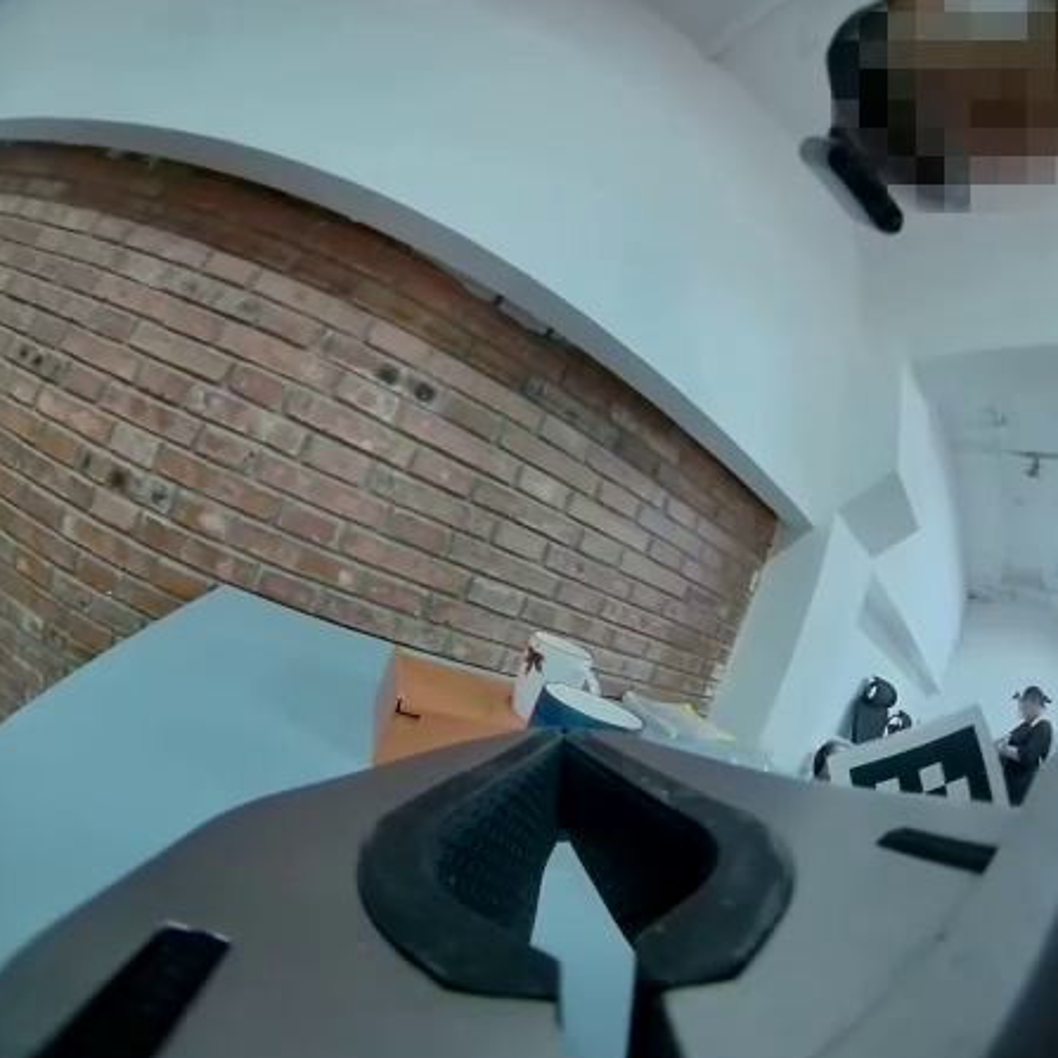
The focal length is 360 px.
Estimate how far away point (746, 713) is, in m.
0.90
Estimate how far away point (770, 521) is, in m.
1.02
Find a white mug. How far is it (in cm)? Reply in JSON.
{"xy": [555, 659], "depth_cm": 36.5}
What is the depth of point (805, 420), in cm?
83.0
